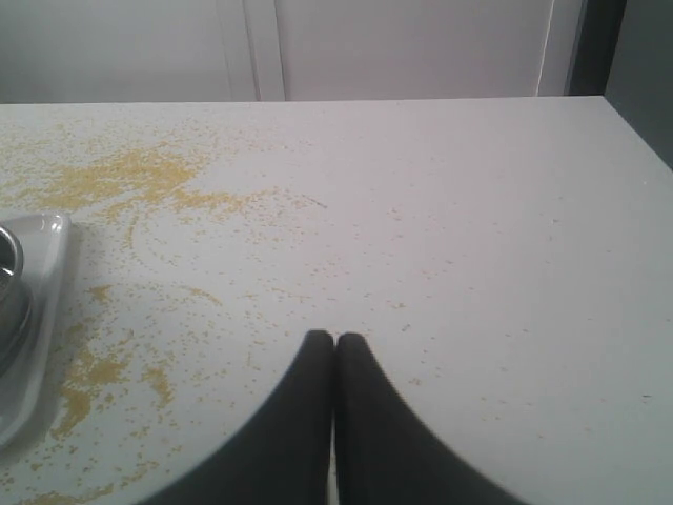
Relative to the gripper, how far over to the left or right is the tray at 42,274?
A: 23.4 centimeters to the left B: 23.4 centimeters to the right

A

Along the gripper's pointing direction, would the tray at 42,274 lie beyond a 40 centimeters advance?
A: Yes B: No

B

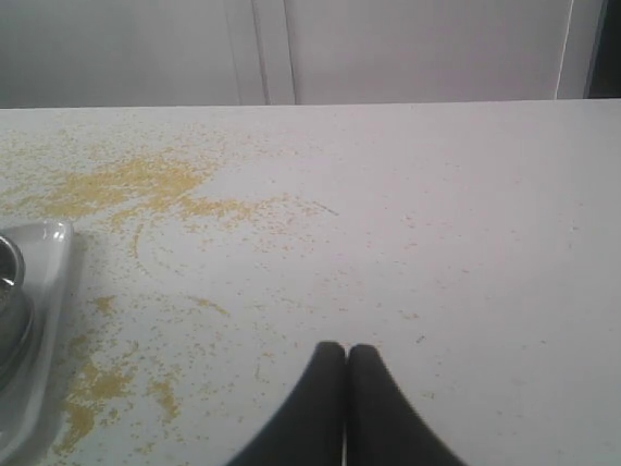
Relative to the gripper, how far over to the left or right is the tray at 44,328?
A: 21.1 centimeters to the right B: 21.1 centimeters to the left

B

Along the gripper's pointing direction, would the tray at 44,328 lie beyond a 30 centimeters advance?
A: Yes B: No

B

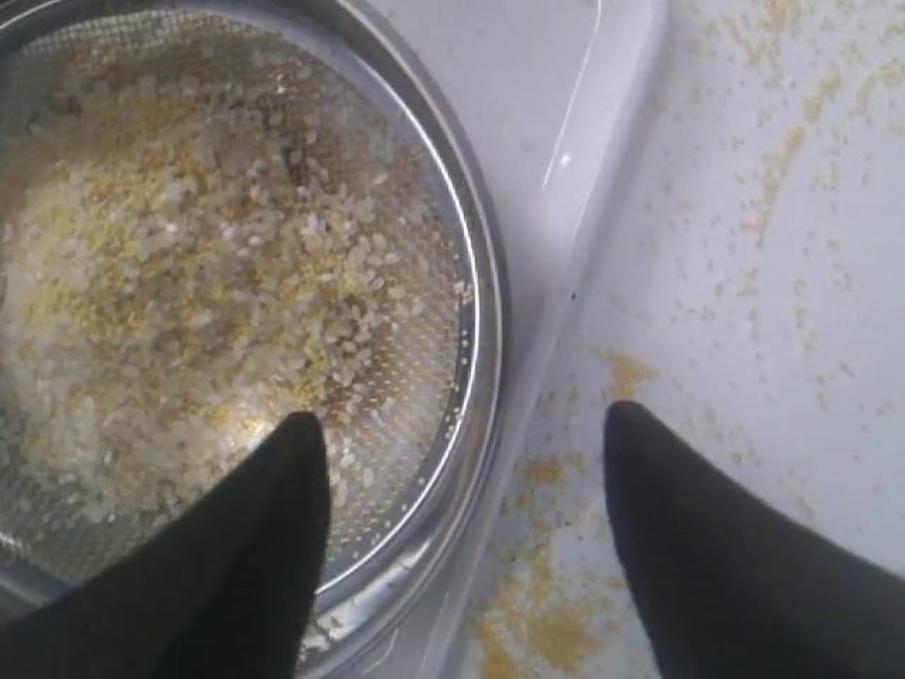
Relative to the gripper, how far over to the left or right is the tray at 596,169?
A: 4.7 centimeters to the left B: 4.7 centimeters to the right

B

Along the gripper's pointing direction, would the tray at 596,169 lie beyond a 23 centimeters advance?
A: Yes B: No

B

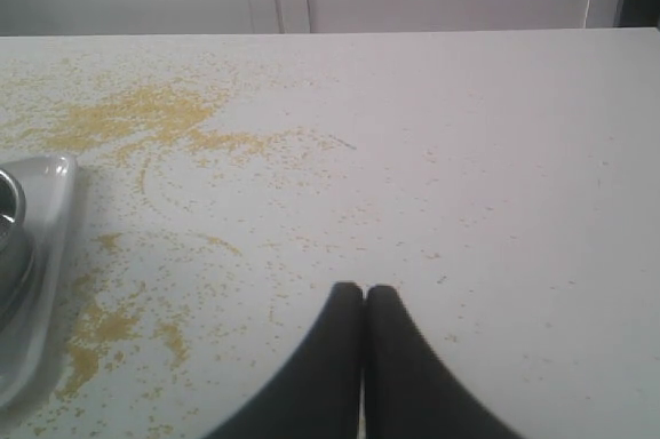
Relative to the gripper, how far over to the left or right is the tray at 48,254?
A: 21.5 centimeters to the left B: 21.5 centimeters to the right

A

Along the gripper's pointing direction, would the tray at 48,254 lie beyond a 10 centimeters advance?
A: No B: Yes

B

